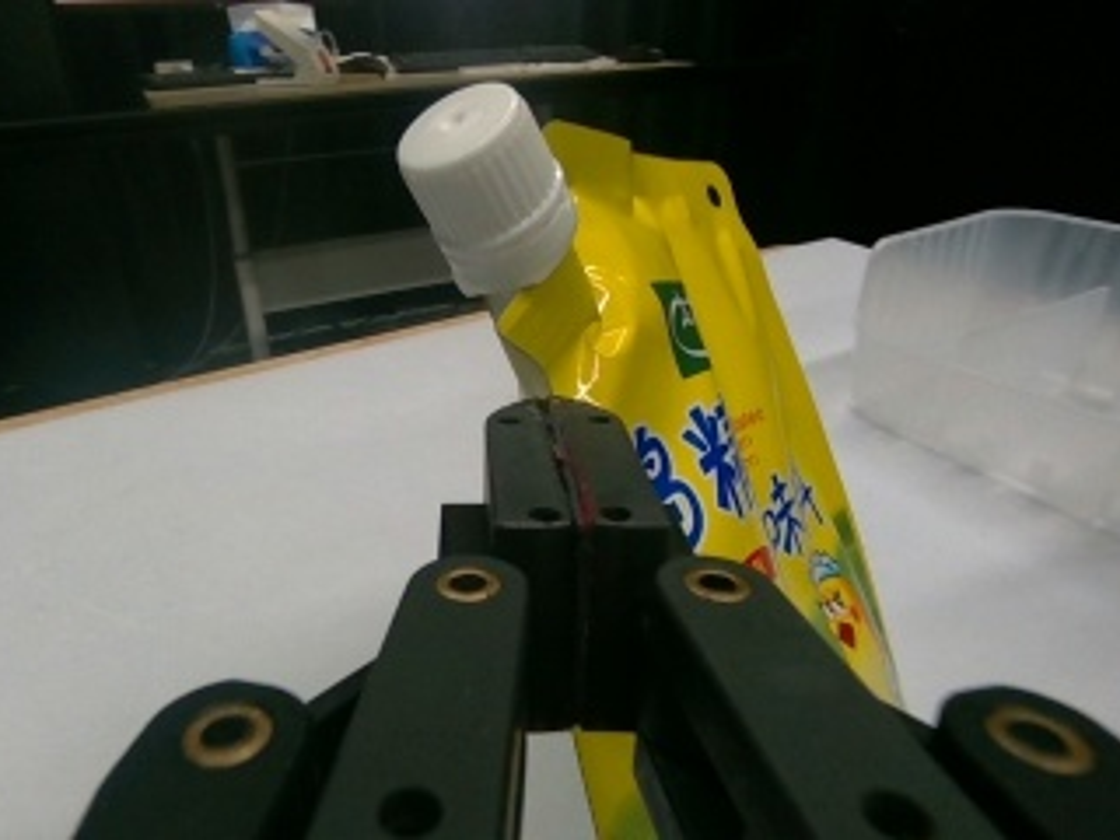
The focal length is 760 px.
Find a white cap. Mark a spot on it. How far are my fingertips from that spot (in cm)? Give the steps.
Where the fingertips would meet: at (537, 471), depth ≈ 11.4 cm
White cap: at (481, 166), depth ≈ 10.3 cm
Ahead = object depth − fingertip depth = 10.3 − 11.4 = -1.1 cm
Right of the fingertips ≈ -0.8 cm
Down from the fingertips ≈ -4.2 cm
Distance = √(ahead² + right² + down²) = √((-1.1)² + (-0.8)² + (-4.2)²) = 4.4 cm
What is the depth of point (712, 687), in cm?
5.9
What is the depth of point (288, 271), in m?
1.74
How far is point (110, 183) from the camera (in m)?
1.51
